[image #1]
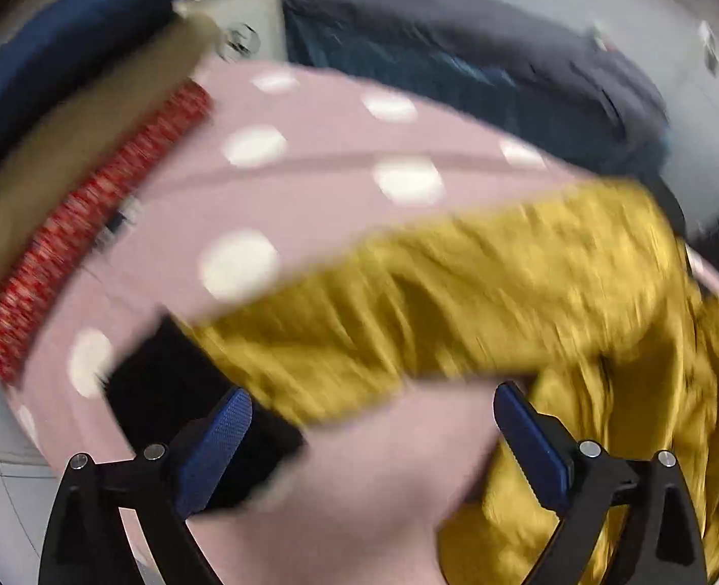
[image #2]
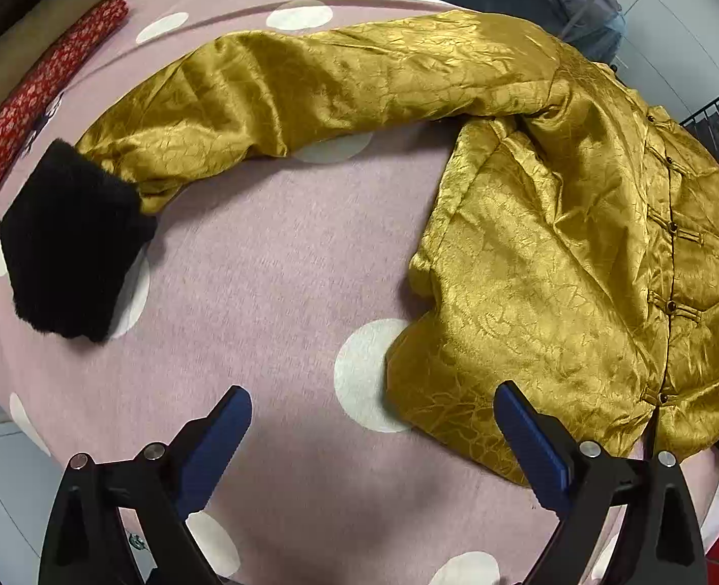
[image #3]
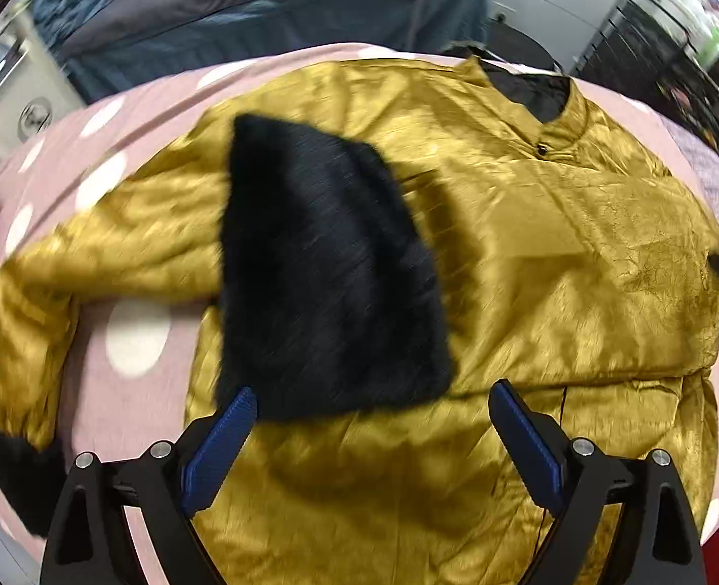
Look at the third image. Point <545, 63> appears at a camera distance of 26.1 inches.
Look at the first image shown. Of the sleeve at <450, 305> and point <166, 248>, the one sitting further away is point <166, 248>.
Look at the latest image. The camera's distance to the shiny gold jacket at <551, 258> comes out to 6.8 inches.
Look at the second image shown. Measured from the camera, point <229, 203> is 8.0 inches away.
